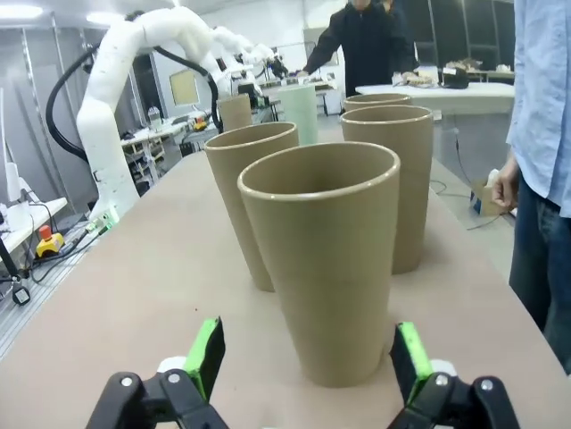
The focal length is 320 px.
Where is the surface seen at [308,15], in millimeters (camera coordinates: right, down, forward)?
(376, -3543, 4660)

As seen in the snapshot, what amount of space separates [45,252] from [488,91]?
2.21m

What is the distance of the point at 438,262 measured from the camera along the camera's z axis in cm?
31.8

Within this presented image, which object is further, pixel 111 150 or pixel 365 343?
pixel 111 150

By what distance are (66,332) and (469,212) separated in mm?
2313

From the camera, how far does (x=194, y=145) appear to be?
2.30m

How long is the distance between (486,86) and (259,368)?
89.13 inches

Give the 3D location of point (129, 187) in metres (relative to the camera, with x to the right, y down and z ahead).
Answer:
(-0.459, -0.107, 0.860)

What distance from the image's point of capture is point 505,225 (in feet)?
5.81

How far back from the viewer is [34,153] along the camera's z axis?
8.400 feet

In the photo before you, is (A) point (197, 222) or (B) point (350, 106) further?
(A) point (197, 222)

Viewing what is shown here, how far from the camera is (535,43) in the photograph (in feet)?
1.04

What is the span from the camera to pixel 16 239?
2.508 feet

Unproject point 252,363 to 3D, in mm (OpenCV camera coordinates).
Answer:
(-28, 117, 251)

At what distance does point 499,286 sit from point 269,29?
18.558 ft

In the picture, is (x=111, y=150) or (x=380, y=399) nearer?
(x=380, y=399)

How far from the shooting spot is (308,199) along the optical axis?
132 mm

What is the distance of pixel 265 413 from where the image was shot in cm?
20.6

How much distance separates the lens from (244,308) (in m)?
0.31

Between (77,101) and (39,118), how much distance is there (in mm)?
770

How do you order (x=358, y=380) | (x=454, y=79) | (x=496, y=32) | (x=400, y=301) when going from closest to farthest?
(x=358, y=380)
(x=400, y=301)
(x=454, y=79)
(x=496, y=32)

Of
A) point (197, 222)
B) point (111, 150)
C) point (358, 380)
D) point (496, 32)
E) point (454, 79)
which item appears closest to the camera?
point (358, 380)

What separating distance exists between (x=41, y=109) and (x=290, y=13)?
13.562ft
